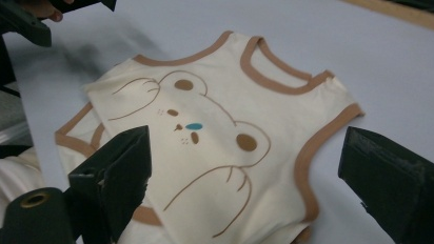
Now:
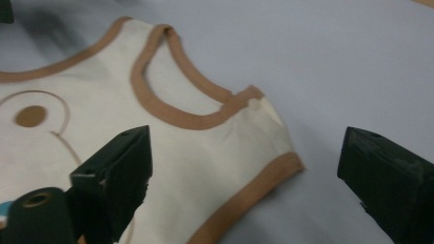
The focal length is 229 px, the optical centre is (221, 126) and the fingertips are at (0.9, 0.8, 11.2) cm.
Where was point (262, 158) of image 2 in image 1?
[338, 107]
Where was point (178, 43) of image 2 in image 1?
[267, 48]
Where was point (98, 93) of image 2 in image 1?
[222, 74]
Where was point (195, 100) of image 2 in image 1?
[288, 79]
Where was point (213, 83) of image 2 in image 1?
[297, 71]
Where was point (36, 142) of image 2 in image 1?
[194, 98]
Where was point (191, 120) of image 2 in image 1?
[289, 89]
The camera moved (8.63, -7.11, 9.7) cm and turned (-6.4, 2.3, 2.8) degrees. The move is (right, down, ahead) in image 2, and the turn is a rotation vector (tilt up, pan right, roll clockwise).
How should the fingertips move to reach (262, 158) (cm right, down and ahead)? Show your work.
Match in image 1: (338, 107)
Lens distortion: small
Without the rotation = (338, 107) rotated by (6.4, -2.3, -2.8) degrees = (327, 76)
Parallax in y = 76 - 158 = -82 px
Pixels from centre = 76 - 126 = -50 px
Depth = (focal length × move down - pixels from centre × move ahead) / parallax = (229 × (-7.11) - (-50) × 9.7) / (-82) = (-1628.19 - (-485)) / (-82) = -1143.19 / (-82) = 13.9 cm
Right of the camera = (x - centre x) × depth / focal length = (262 - 221) × 13.9 / 229 = 2.5 cm
Down from the camera = (y - centre y) × depth / focal length = (158 - 126) × 13.9 / 229 = 1.9 cm
Offset = (right, down, depth) - fingertips = (2.5, 1.9, 13.9) - (0.9, 0.8, 11.2) = (1.6, 1.1, 2.7) cm
Between the fingers? no
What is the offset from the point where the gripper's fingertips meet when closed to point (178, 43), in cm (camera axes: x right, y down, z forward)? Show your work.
Match in image 1: (267, 48)
Lens distortion: small
Without the rotation = (267, 48) rotated by (6.4, -2.3, -2.8) degrees = (255, 17)
Parallax in x = 255 - 178 = 77 px
Pixels from centre = 255 - 221 = 34 px
Depth = (focal length × move right - pixels from centre × move ahead) / parallax = (229 × 8.63 - 34 × 9.7) / 77 = (1976.27 - 329.8) / 77 = 1646.47 / 77 = 21.4 cm
Right of the camera = (x - centre x) × depth / focal length = (178 - 221) × 21.4 / 229 = -4.0 cm
Down from the camera = (y - centre y) × depth / focal length = (43 - 126) × 21.4 / 229 = -7.8 cm
Offset = (right, down, depth) - fingertips = (-4.0, -7.8, 21.4) - (0.9, 0.8, 11.2) = (-4.9, -8.6, 10.2) cm
Between the fingers? no
